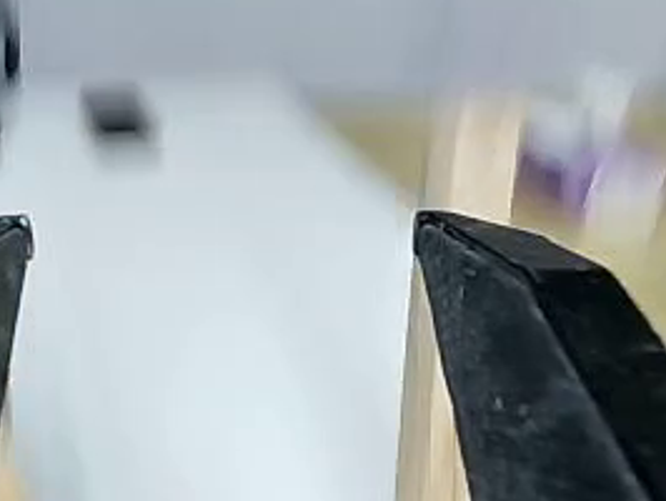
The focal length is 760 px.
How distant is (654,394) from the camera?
2.54 inches

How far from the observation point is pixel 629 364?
67mm

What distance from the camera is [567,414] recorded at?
66 millimetres

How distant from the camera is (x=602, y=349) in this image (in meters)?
0.068

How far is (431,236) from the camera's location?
103mm

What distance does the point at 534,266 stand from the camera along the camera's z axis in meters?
0.077
